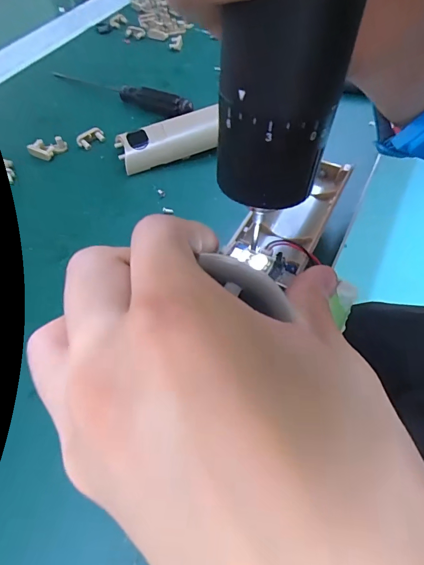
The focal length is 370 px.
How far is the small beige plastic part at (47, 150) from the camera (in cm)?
24.8
